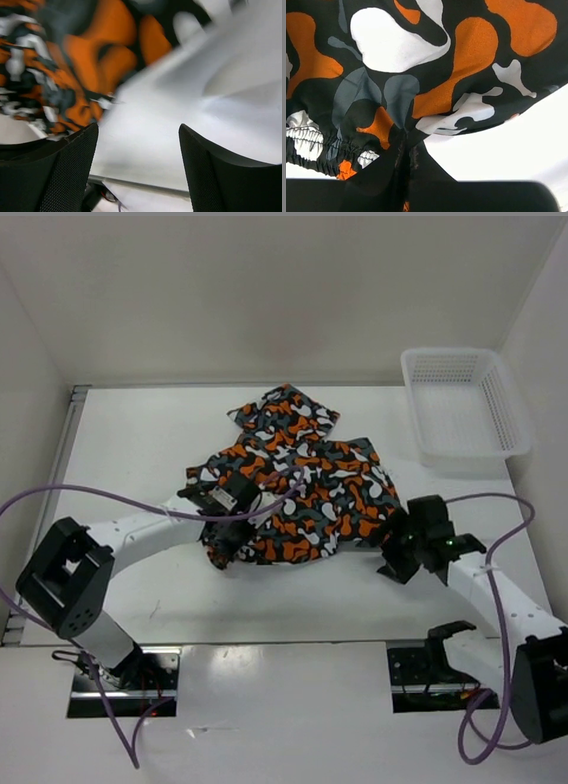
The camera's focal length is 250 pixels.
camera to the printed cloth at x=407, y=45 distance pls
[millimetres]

136 mm

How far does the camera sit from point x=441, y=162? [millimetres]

202 mm

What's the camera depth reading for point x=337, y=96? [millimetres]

149 mm

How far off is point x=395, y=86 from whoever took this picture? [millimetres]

144 mm

